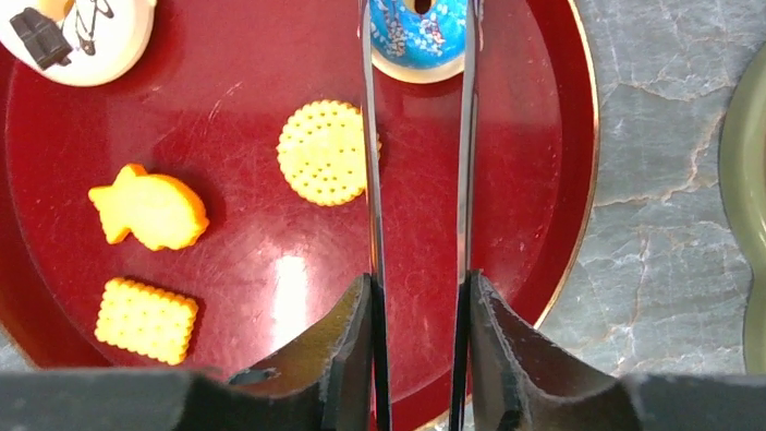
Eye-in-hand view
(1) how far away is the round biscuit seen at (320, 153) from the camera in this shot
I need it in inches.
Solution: 8.6in.
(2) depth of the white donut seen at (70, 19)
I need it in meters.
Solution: 0.203m.
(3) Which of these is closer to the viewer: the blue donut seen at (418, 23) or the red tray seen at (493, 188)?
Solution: The blue donut.
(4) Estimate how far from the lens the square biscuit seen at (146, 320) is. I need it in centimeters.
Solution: 22.9cm.
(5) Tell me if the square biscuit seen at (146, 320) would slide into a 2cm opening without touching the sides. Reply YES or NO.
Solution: NO.
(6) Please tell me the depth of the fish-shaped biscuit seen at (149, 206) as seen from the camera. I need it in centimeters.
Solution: 21.8cm.
